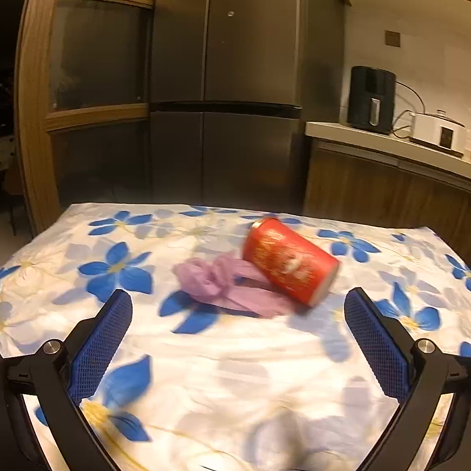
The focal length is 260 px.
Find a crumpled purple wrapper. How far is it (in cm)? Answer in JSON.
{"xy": [227, 286], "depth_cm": 23.4}
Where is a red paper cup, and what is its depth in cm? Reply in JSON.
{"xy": [288, 266], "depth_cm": 22.8}
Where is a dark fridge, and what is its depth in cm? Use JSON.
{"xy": [227, 87], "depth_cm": 81.4}
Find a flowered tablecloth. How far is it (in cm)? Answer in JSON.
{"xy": [240, 366], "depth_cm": 17.8}
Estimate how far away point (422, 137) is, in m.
0.82
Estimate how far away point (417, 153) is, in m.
0.66
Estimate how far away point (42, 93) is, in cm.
67.4
